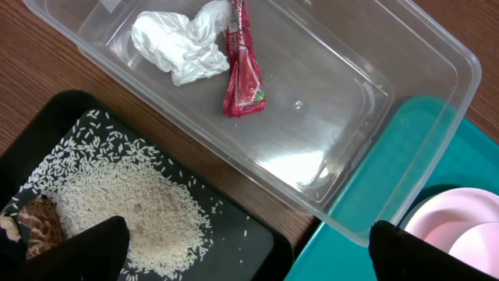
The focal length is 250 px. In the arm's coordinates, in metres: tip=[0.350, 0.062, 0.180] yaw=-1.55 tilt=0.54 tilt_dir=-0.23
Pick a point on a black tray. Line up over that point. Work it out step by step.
Black tray: pixel (236, 248)
Going straight down, the gripper lands at: (223, 183)
Gap right in the image ≈ 0.016 m
Gap up in the image ≈ -0.070 m
Image right, in the arm's axes = (cos(yaw), sin(yaw)) = (cos(-1.55), sin(-1.55)) = (0.021, -1.000)
Image up, in the arm's axes = (-sin(yaw), cos(yaw)) = (1.000, 0.021)
Move = gap right × image right + gap up × image up = 0.016 × (0.021, -1.000) + (-0.070) × (1.000, 0.021) = (-0.070, -0.017) m
New position = tip + move = (0.350, 0.062) + (-0.070, -0.017) = (0.280, 0.045) m
Distance to move = √((-0.070)² + (-0.017)²) = 0.072 m
Lined up before the move (within 0.02 m)? 0.072 ≥ 0.02, so no
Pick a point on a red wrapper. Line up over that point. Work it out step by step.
Red wrapper: pixel (245, 98)
Going straight down, the gripper lands at: (223, 183)
Gap right in the image ≈ 0.019 m
Gap up in the image ≈ 0.088 m
Image right, in the arm's axes = (cos(yaw), sin(yaw)) = (cos(-1.55), sin(-1.55)) = (0.021, -1.000)
Image up, in the arm's axes = (-sin(yaw), cos(yaw)) = (1.000, 0.021)
Move = gap right × image right + gap up × image up = 0.019 × (0.021, -1.000) + 0.088 × (1.000, 0.021) = (0.088, -0.017) m
New position = tip + move = (0.350, 0.062) + (0.088, -0.017) = (0.438, 0.045) m
Distance to move = √(0.088² + (-0.017)²) = 0.090 m
Lined up before the move (within 0.02 m)? 0.090 ≥ 0.02, so no
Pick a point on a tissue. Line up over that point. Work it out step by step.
Tissue: pixel (174, 40)
Going straight down, the gripper lands at: (223, 183)
Gap right in the image ≈ -0.048 m
Gap up in the image ≈ 0.129 m
Image right, in the arm's axes = (cos(yaw), sin(yaw)) = (cos(-1.55), sin(-1.55)) = (0.021, -1.000)
Image up, in the arm's axes = (-sin(yaw), cos(yaw)) = (1.000, 0.021)
Move = gap right × image right + gap up × image up = -0.048 × (0.021, -1.000) + 0.129 × (1.000, 0.021) = (0.128, 0.051) m
New position = tip + move = (0.350, 0.062) + (0.128, 0.051) = (0.478, 0.113) m
Distance to move = √(0.128² + 0.051²) = 0.138 m
Lined up before the move (within 0.02 m)? 0.138 ≥ 0.02, so no
